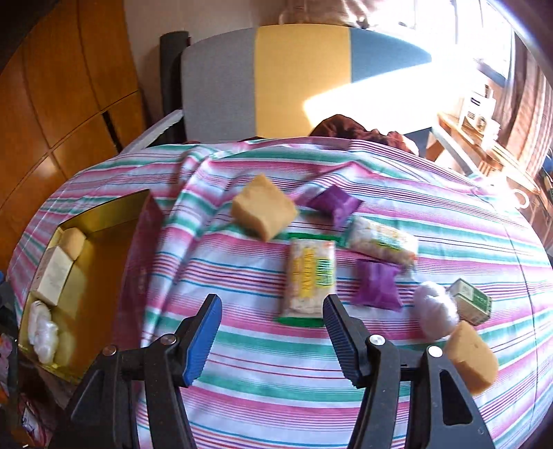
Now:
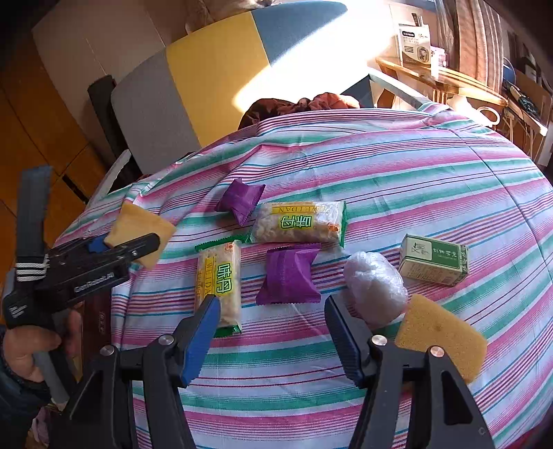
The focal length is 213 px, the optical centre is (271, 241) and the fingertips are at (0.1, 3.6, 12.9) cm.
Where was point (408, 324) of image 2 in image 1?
[454, 342]
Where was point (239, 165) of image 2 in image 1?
[331, 171]
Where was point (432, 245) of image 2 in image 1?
[473, 290]
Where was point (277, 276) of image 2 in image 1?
[376, 284]
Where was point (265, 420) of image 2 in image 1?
[334, 411]
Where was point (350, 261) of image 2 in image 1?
[423, 286]
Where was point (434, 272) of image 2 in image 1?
[470, 310]
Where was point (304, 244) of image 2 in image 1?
[387, 262]
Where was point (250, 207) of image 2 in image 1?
[346, 215]
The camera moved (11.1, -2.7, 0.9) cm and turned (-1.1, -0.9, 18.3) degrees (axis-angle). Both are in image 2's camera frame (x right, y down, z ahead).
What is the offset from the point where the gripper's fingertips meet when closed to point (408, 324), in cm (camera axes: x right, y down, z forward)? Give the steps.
Match in image 1: (454, 342)
Lens distortion: too large to triangulate
Estimated depth ≈ 11.6 cm
Right of the camera ≈ 9.4 cm
Down from the camera ≈ 5.7 cm
From the fingertips = (right, down, depth) − fingertips = (9.4, 5.7, 11.6) − (0.1, 3.6, 12.9) = (9.3, 2.1, -1.3) cm
Would the fingertips close on that exact spot? no
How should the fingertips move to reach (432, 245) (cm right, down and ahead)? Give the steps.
Match in image 1: (473, 290)
Lens distortion: too large to triangulate
Estimated depth ≈ 15.4 cm
Right of the camera ≈ 14.7 cm
Down from the camera ≈ 0.4 cm
From the fingertips = (right, down, depth) − fingertips = (14.7, 0.4, 15.4) − (0.1, 3.6, 12.9) = (14.6, -3.2, 2.5) cm
Would the fingertips close on that exact spot? no
